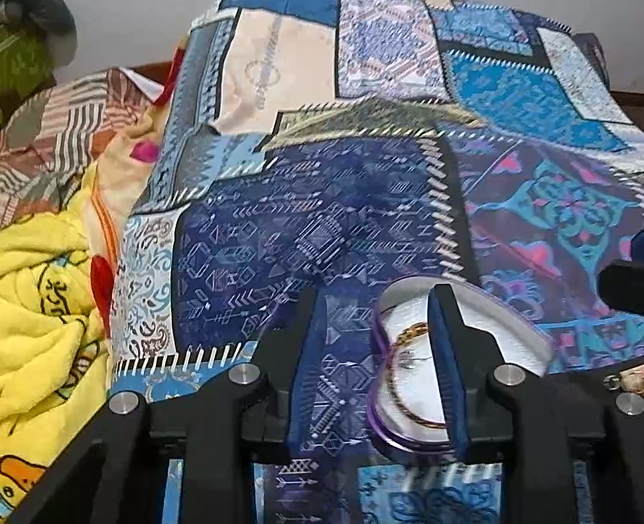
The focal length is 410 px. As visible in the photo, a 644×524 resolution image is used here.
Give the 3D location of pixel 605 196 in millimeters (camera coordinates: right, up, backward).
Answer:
(243, 48, -288)

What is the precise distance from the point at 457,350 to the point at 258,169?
260 mm

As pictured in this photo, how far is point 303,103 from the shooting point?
508 millimetres

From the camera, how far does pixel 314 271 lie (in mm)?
253

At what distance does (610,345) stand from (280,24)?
2.026 ft

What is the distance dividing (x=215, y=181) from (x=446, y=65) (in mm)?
450

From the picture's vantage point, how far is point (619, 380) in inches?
8.05

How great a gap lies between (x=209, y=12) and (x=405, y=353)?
0.626 m

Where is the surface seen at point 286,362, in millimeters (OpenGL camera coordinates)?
(-8, -23, -91)

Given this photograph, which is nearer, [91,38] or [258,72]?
[258,72]

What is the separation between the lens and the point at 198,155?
0.369 metres

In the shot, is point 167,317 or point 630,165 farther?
point 630,165

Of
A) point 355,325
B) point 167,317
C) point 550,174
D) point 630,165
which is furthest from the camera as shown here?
point 630,165

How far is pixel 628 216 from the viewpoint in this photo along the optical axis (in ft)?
0.900

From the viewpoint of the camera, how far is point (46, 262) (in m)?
0.355

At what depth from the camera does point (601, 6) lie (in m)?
1.157

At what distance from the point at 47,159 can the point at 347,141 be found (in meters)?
0.726

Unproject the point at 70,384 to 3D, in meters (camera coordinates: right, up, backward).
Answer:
(-0.229, -0.119, -0.308)

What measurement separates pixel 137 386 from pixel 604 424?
287 millimetres

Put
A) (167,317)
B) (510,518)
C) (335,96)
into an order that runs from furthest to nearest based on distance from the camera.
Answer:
(335,96) > (167,317) > (510,518)

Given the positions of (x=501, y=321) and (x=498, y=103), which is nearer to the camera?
(x=501, y=321)

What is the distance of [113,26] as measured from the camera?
1.222 m

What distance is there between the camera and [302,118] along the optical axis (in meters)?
0.471
